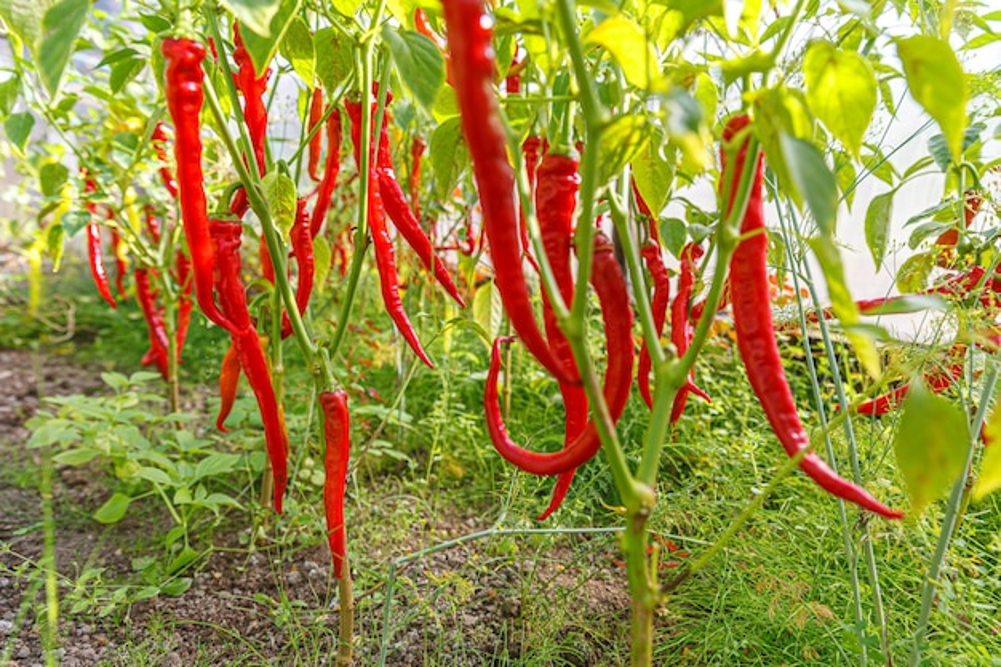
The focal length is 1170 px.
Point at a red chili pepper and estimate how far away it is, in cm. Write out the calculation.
Pixel: (765, 336)
Opposite edges: (726, 125), (825, 490)
Size in the image = √((825 − 726)² + (490 − 125)²) = 378 px
Real size ≈ 19.6 cm
Distance = focal length × real size ÷ size in the image = 1170 × 19.6 ÷ 378 = 60.7 cm
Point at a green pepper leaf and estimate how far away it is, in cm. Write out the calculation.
Pixel: (929, 445)
Opposite edges: (920, 512), (931, 392)
Size in the image = √((931 − 920)² + (512 − 392)²) = 121 px
Real size ≈ 5.2 cm
Distance = focal length × real size ÷ size in the image = 1170 × 5.2 ÷ 121 = 50.3 cm
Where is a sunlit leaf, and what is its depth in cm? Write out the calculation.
Pixel: (846, 306)
Opposite edges: (817, 239), (877, 378)
Size in the image = √((877 − 817)² + (378 − 239)²) = 151 px
Real size ≈ 6.4 cm
Distance = focal length × real size ÷ size in the image = 1170 × 6.4 ÷ 151 = 49.6 cm
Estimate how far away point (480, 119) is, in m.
0.471
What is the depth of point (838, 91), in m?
0.524
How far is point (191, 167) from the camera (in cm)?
69.0
